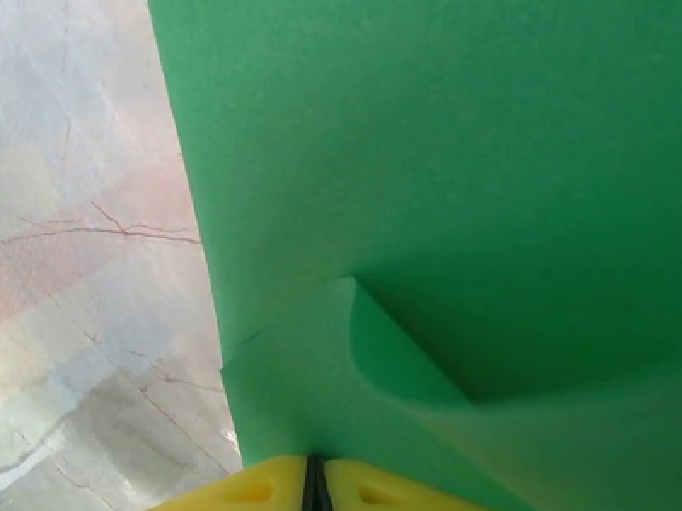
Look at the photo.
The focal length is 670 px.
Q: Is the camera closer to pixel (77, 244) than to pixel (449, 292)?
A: no
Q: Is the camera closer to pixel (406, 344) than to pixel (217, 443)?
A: yes
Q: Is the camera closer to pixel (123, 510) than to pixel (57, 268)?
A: no
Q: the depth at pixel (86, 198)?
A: 0.103m from the camera.
